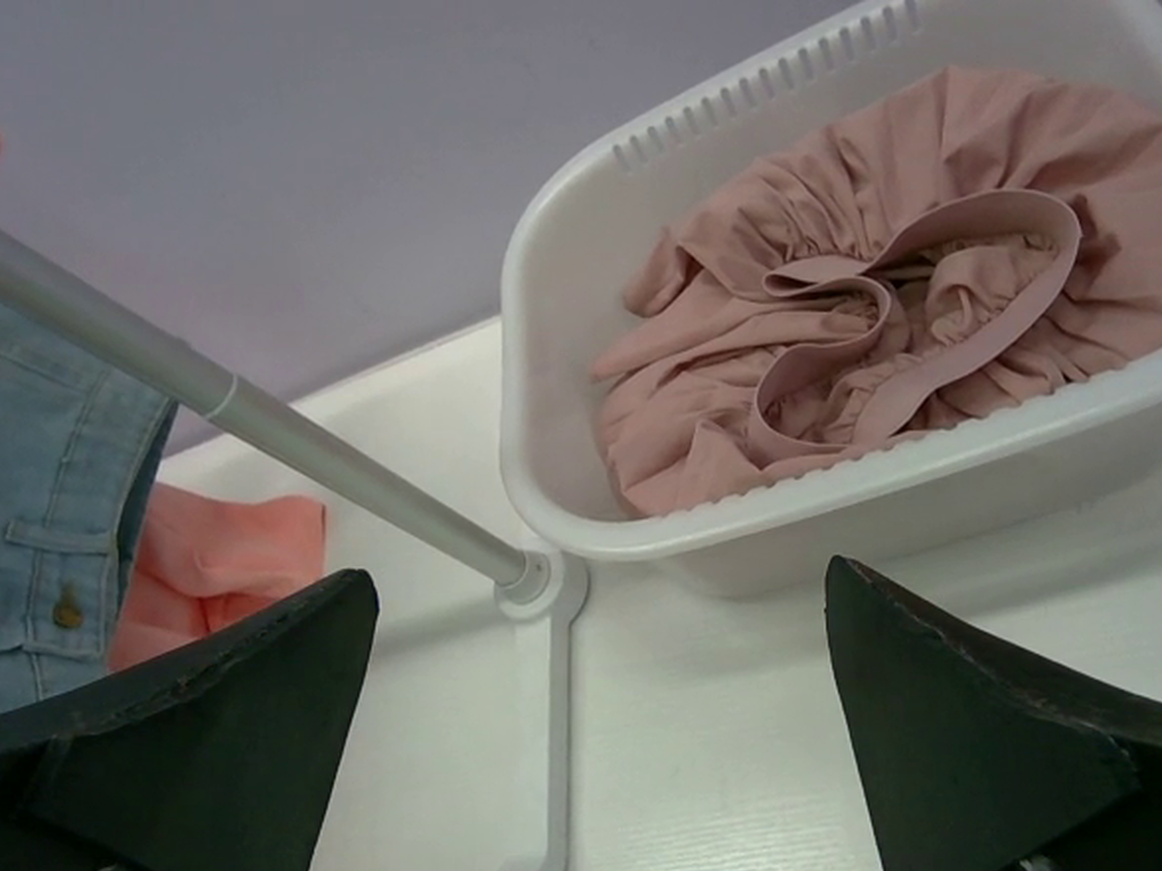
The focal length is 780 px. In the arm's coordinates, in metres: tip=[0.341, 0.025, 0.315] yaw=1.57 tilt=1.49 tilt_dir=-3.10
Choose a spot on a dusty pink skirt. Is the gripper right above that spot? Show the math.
Dusty pink skirt: pixel (878, 297)
Spot straight below the gripper: (901, 835)
Gap right in the image ≈ 0.057 m, after correcting for the viewing angle (in raw pixels, the point is left of the landing spot)
Gap up in the image ≈ 0.219 m
Image right, in the arm's axes = (cos(yaw), sin(yaw)) = (cos(1.57), sin(1.57)) = (0.001, 1.000)
Image up, in the arm's axes = (-sin(yaw), cos(yaw)) = (-1.000, 0.001)
Move = gap right × image right + gap up × image up = 0.057 × (0.001, 1.000) + 0.219 × (-1.000, 0.001) = (-0.219, 0.057) m
Goal = tip + move = (0.341, 0.025) + (-0.219, 0.057) = (0.122, 0.082) m
Length of the move = √((-0.219)² + 0.057²) = 0.226 m
Lined up (within 0.02 m)? 0.226 ≥ 0.02, so no
